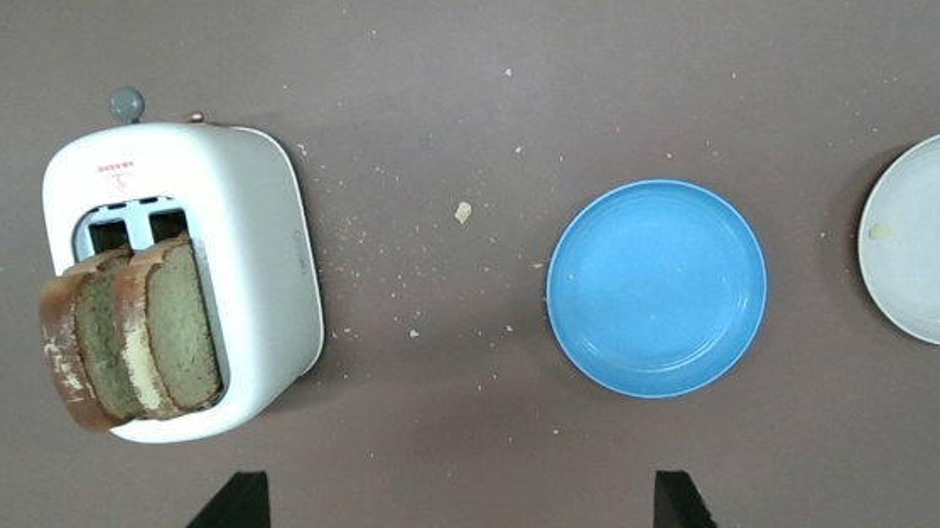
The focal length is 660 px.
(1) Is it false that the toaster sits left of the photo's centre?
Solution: No.
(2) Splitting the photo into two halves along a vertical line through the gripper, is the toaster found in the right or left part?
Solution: Left.
